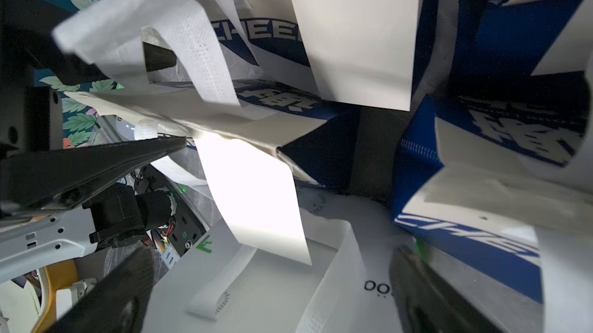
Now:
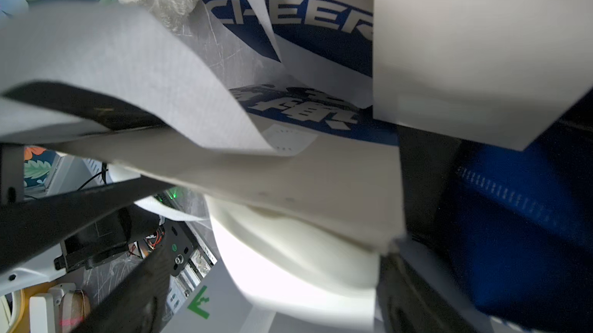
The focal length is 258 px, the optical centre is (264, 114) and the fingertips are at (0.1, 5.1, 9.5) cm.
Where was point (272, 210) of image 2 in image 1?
[231, 136]
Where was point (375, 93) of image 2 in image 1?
[316, 78]
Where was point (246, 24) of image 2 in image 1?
[234, 39]
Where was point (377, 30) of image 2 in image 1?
[302, 34]
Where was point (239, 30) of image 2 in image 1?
[230, 44]
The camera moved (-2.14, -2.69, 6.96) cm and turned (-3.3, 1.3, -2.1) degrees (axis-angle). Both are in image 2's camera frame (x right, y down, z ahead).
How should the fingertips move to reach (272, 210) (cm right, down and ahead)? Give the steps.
In image 1: (231, 136)
Lens distortion: small
Corrected for the turn = (231, 136) rotated by (3.3, -1.3, 2.1) degrees = (225, 120)
Shift in y = 120 - 210 = -90 px
Pixels from centre = 120 - 114 = 6 px
Depth = (focal length × move down - pixels from centre × move ahead) / shift = (258 × (-2.69) - 6 × 6.96) / (-90) = (-694.02 - 41.76) / (-90) = -735.78 / (-90) = 8.2 cm
Right of the camera ≈ 0.3 cm
Down from the camera ≈ 2.8 cm
Offset = (right, down, depth) - fingertips = (0.3, 2.8, 8.2) - (0.1, 5.1, 9.5) = (0.2, -2.3, -1.3) cm
Would closing now pinch that exact spot? no
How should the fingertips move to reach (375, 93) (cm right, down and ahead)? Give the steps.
In image 1: (316, 78)
Lens distortion: small
Corrected for the turn = (316, 78) rotated by (3.3, -1.3, 2.1) degrees = (312, 65)
Shift in x = 312 - 375 = -63 px
Pixels from centre = 312 - 264 = 48 px
Depth = (focal length × move right - pixels from centre × move ahead) / shift = (258 × (-2.14) - 48 × 6.96) / (-63) = (-552.12 - 334.08) / (-63) = -886.2 / (-63) = 14.1 cm
Right of the camera = (x - centre x) × depth / focal length = (375 - 264) × 14.1 / 258 = 6.1 cm
Down from the camera = (y - centre y) × depth / focal length = (93 - 114) × 14.1 / 258 = -1.1 cm
Offset = (right, down, depth) - fingertips = (6.1, -1.1, 14.1) - (0.1, 5.1, 9.5) = (6.0, -6.2, 4.6) cm
Would closing now pinch that exact spot? no
